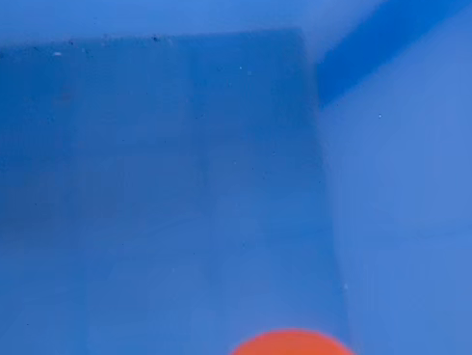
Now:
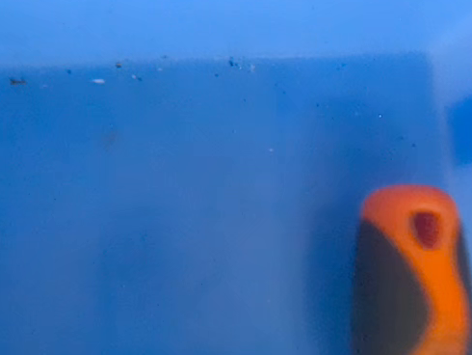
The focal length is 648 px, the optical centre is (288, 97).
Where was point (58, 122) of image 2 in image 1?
[28, 80]
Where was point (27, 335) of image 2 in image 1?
[11, 228]
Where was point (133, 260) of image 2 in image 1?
[85, 176]
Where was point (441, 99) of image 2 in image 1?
[307, 59]
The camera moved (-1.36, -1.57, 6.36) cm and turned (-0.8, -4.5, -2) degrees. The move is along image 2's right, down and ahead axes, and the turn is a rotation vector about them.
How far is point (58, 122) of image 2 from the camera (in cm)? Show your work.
In image 1: (28, 80)
Lens distortion: small
Corrected for the turn = (28, 80) rotated by (0.8, 4.5, 2) degrees = (86, 64)
Disparity in y = 64 - 122 = -58 px
Pixels from centre = 64 - 97 = -33 px
Depth = (focal length × move down - pixels from centre × move ahead) / disparity = (648 × (-1.57) - (-33) × 6.36) / (-58) = (-1017.36 - (-209.88)) / (-58) = -807.48 / (-58) = 13.9 cm
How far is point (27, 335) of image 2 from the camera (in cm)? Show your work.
In image 1: (11, 228)
Lens distortion: small, but non-square pixels can throw off triangulation
Depth by eye ≈ 13.7 cm
